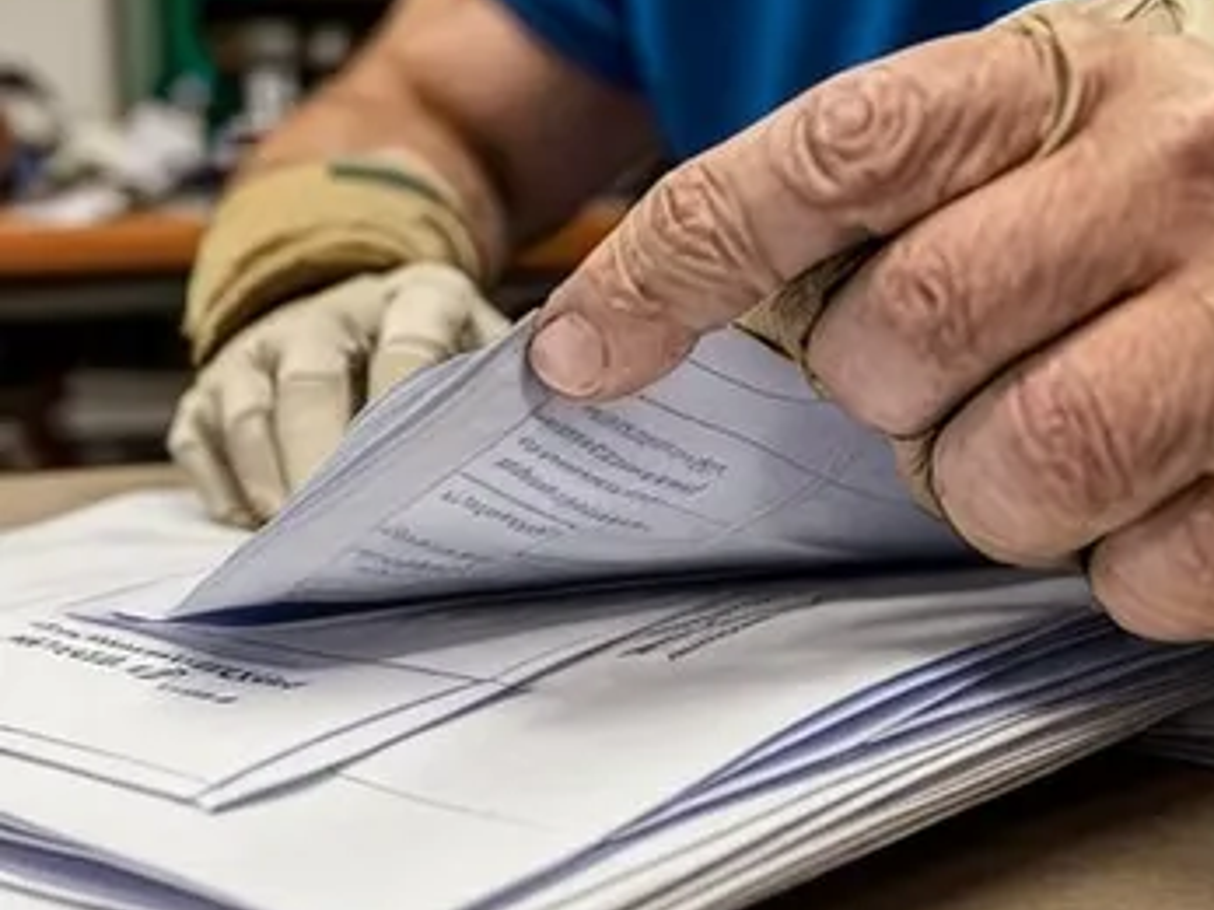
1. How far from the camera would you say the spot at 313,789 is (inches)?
22.6 in or so.
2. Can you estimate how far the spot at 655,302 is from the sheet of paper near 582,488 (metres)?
0.050 m or so.
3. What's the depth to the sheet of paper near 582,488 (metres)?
0.629 m.
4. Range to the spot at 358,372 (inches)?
Around 32.2 in.
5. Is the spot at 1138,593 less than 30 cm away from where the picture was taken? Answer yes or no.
no
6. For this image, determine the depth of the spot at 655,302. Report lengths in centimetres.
I'd say 59.4 cm.
